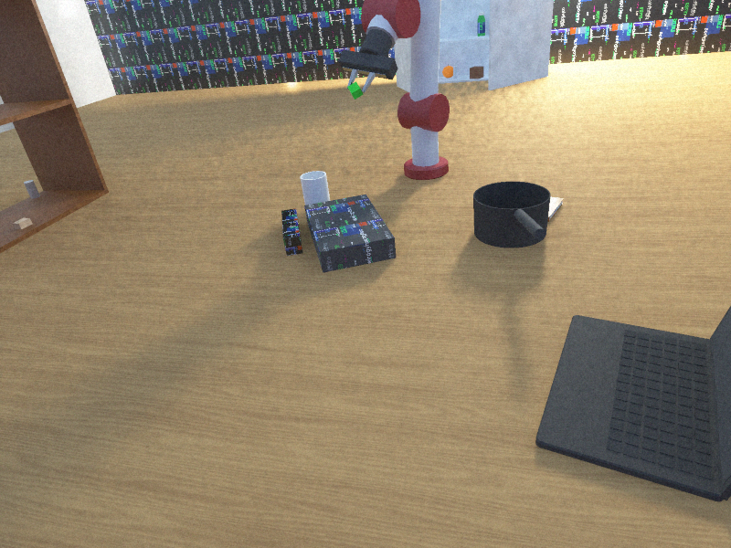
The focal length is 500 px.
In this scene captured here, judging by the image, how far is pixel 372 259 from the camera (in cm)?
112.7

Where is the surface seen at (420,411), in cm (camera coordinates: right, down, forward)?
(8.0, 20.0, 73.0)

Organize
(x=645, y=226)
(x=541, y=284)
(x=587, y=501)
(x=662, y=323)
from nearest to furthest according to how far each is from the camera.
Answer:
(x=587, y=501) < (x=662, y=323) < (x=541, y=284) < (x=645, y=226)

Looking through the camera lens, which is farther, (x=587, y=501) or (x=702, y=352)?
(x=702, y=352)

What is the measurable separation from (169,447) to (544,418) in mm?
528

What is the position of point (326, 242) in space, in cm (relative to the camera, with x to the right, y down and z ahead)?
(-8.7, -7.1, 112.6)

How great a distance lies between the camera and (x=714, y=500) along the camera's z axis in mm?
564

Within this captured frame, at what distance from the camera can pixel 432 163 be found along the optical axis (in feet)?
5.120

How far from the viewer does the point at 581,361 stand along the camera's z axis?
2.519 feet

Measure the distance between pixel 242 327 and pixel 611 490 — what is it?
663 mm

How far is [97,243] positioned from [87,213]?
0.292 m

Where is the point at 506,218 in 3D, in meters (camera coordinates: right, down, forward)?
(0.307, -0.120, 1.089)

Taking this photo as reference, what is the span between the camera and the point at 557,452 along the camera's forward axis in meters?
0.640

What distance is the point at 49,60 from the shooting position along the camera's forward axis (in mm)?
1558

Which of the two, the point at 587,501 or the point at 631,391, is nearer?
the point at 587,501

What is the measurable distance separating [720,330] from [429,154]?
973mm

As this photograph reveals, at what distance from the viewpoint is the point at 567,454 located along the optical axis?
2.079 ft

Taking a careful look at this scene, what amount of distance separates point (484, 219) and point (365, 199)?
0.342 m

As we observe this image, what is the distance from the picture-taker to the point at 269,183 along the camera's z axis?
1.688m

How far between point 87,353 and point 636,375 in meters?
0.941

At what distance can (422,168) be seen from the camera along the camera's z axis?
1546 millimetres

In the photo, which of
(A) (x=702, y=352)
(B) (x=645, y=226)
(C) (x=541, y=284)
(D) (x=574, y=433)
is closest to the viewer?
(D) (x=574, y=433)
